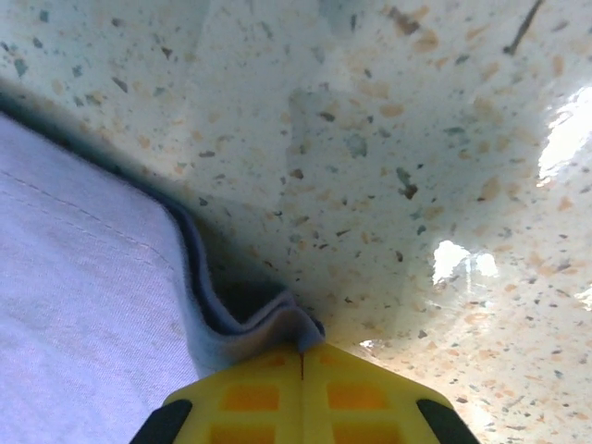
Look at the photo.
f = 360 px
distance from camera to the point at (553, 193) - 6 cm
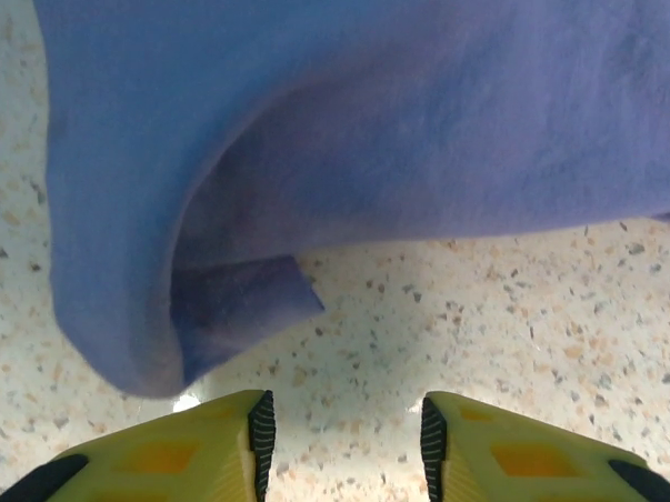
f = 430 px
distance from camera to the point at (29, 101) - 10 cm
